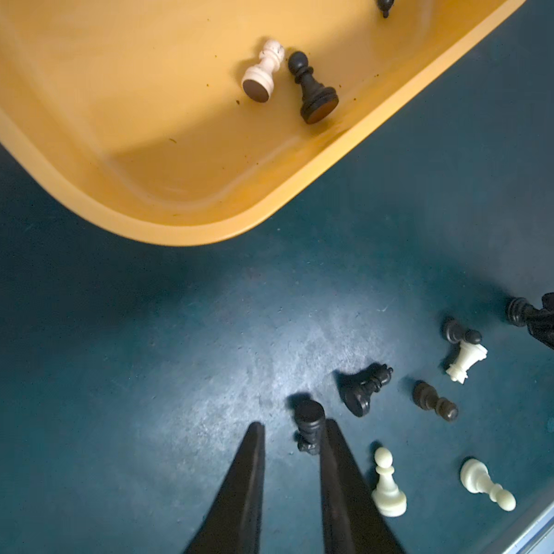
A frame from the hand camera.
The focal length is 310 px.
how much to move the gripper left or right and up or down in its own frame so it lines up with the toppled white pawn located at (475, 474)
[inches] Move 5.2in right and 5.2in down.
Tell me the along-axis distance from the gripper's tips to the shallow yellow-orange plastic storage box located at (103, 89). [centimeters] 9.7cm or so.
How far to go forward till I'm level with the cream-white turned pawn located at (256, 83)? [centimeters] Around 11.1cm to go.
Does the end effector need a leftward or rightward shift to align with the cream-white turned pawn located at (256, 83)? left
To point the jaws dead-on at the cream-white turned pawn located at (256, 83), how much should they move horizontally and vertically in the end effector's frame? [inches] Move 0.7in left and 3.8in up.
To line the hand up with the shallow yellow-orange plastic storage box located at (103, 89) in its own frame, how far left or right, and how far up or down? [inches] Move the gripper 3.3in left and 3.7in up.
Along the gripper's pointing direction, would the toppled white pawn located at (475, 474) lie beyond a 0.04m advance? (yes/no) Yes
